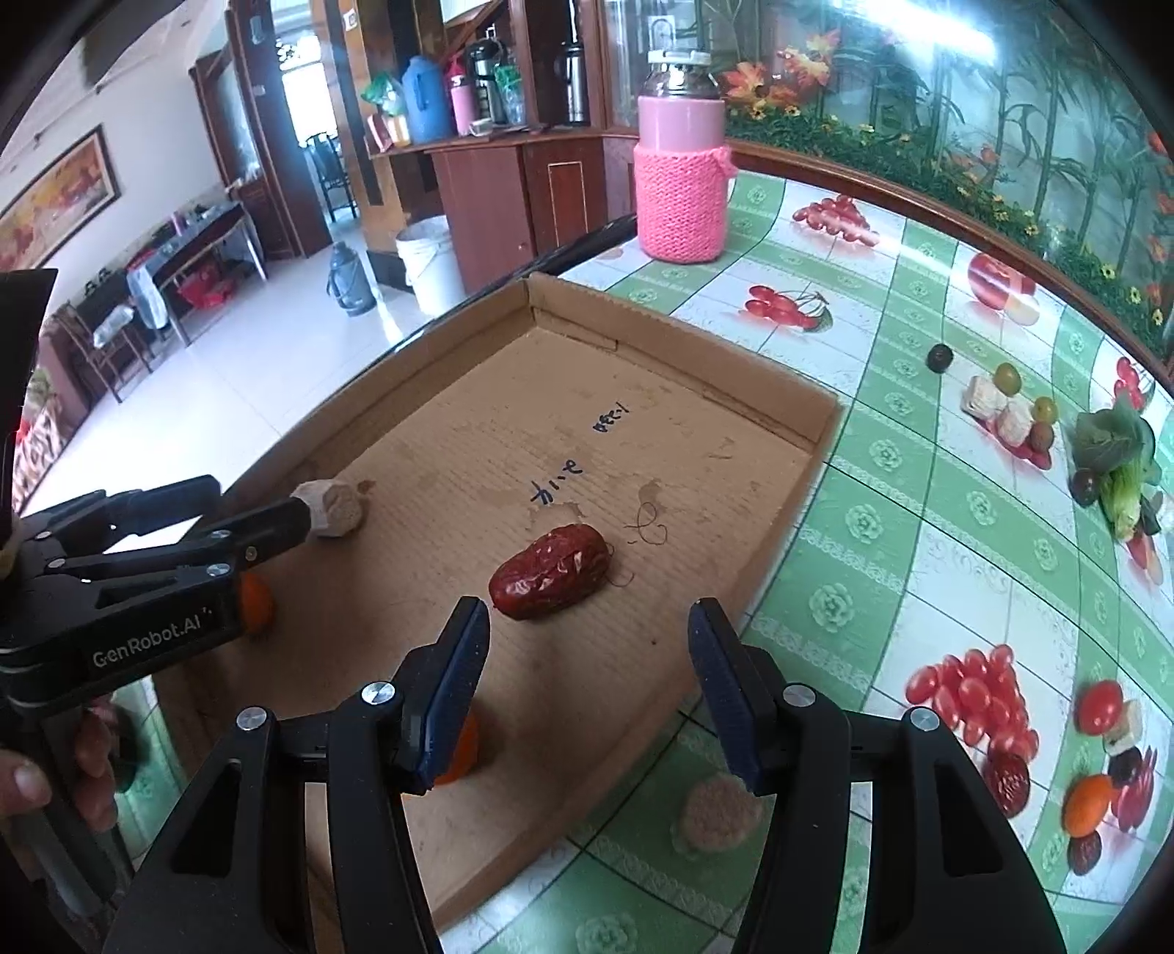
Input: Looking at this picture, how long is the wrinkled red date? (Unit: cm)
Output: roughly 4.5 cm
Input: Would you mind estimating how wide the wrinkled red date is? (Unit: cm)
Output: roughly 2.6 cm
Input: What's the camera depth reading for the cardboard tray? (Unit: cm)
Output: roughly 20.8 cm
